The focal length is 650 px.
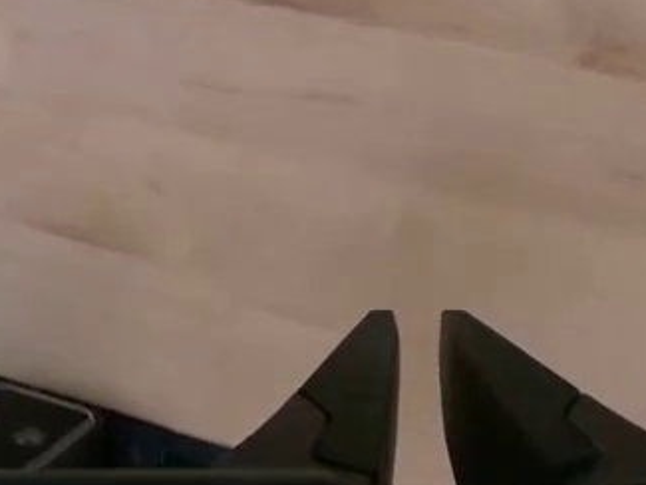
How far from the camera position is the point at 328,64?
0.207m

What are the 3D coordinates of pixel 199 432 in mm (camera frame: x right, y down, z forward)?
(-43, 67, 231)

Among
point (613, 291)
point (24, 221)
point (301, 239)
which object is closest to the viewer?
point (613, 291)

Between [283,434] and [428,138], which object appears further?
[428,138]

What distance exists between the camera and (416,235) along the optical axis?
0.206 meters

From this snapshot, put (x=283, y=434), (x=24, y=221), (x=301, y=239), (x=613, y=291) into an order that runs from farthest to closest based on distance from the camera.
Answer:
(x=24, y=221) → (x=301, y=239) → (x=613, y=291) → (x=283, y=434)

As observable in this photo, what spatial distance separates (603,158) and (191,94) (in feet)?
0.443

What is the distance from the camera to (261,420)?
224 millimetres

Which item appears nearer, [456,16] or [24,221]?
[456,16]

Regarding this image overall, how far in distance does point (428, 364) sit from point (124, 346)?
0.108 meters

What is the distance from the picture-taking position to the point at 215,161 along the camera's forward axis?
21.9 centimetres

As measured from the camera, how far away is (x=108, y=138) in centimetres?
22.8

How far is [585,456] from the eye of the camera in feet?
0.196

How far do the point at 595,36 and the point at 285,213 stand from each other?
0.112m

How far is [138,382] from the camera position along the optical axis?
0.235m

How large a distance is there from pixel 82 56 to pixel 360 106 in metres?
0.100

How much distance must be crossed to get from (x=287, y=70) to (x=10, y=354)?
0.481 ft

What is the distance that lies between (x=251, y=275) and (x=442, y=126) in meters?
0.081

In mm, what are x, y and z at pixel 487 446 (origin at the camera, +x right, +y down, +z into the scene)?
(21, 26, 82)

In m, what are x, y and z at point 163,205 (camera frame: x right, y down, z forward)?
(-0.054, -0.013, 0.225)

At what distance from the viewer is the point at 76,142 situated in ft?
0.757

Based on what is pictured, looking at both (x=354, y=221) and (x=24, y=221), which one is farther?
(x=24, y=221)

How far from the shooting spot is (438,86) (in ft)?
0.655
